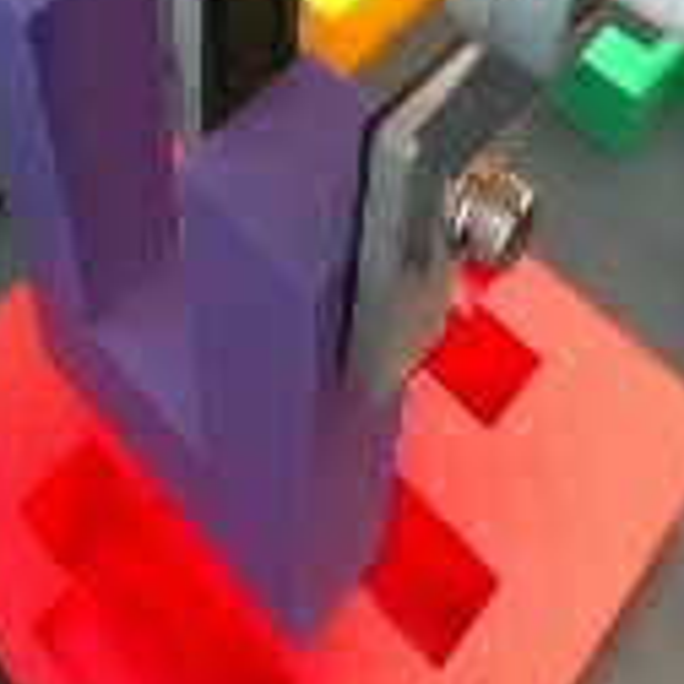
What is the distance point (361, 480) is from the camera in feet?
0.571

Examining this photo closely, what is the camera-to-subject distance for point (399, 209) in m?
0.114

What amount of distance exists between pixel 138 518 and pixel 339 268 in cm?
20.0

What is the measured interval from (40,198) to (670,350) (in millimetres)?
313

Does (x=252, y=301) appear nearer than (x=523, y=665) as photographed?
Yes

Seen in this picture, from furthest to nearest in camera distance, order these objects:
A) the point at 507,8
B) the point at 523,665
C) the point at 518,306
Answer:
1. the point at 518,306
2. the point at 523,665
3. the point at 507,8

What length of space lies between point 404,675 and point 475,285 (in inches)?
5.48

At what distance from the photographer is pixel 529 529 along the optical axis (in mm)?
296

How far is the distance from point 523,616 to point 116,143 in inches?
6.95

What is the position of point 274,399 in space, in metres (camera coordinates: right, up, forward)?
(-0.012, -0.008, 0.147)

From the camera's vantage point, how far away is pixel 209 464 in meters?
0.183

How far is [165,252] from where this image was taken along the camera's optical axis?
0.213m

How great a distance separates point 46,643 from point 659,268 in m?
0.315

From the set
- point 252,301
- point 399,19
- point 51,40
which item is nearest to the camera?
point 252,301

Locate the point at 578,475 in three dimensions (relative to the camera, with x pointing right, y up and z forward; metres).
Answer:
(0.083, -0.036, 0.308)

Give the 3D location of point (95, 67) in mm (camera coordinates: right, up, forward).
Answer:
(-49, 41, 169)

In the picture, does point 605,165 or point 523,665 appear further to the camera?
point 605,165

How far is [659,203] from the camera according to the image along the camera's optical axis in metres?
0.453

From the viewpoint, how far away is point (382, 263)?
0.396ft

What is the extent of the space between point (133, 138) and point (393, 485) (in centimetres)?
15.7

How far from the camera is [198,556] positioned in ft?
0.962

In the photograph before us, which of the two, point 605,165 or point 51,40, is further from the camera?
point 605,165

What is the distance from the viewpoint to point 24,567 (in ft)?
0.902
